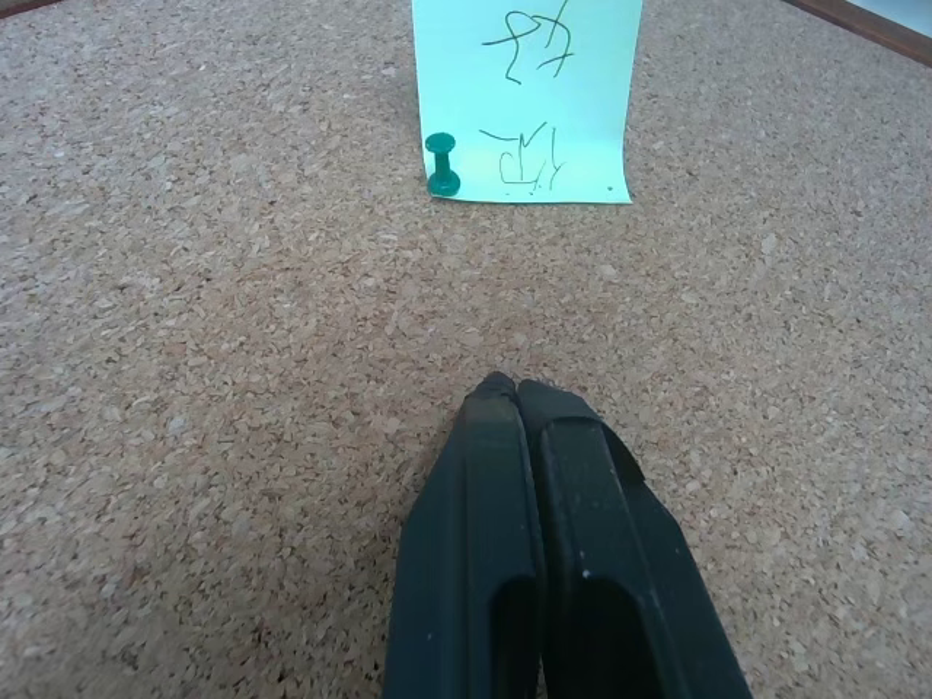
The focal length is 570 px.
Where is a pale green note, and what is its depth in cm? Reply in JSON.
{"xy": [526, 79], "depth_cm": 14.0}
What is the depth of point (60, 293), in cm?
10.6
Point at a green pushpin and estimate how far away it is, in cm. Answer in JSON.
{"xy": [444, 181], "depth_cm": 13.5}
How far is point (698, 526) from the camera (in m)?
0.10
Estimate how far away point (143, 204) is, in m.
0.12
